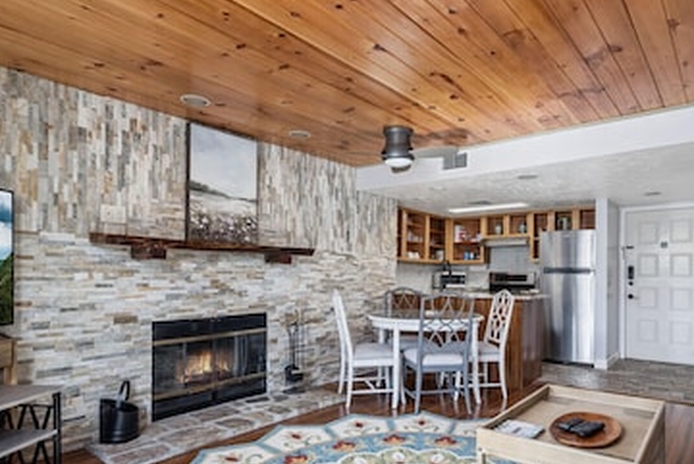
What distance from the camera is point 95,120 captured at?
335cm

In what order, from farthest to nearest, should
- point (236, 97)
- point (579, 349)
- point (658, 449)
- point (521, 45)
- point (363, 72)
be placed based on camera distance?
point (579, 349), point (236, 97), point (363, 72), point (521, 45), point (658, 449)

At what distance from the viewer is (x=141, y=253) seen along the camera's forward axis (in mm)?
3406

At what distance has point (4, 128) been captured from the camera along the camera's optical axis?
117 inches

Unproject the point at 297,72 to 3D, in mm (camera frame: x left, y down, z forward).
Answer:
(253, -914, 2814)

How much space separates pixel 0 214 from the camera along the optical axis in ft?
8.95

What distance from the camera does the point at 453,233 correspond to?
23.2 ft

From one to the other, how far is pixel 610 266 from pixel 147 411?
530 centimetres

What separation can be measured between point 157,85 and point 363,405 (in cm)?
283

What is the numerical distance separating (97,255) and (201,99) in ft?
4.14

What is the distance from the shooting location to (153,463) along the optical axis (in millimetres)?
2779

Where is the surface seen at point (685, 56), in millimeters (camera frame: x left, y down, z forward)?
(-1810, -927, 2306)

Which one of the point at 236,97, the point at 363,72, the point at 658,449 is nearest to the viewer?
the point at 658,449

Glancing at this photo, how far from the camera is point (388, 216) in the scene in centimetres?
558

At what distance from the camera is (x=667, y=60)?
2.36 meters

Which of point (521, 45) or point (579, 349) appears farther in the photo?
point (579, 349)

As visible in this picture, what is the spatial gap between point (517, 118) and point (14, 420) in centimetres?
379

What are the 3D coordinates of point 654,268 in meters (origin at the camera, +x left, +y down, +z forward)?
(-4.02, 0.48, 5.46)

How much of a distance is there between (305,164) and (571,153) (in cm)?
248

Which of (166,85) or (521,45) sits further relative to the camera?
(166,85)

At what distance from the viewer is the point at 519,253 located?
674 cm

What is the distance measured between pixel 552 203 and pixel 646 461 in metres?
4.58

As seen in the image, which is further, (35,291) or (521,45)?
(35,291)
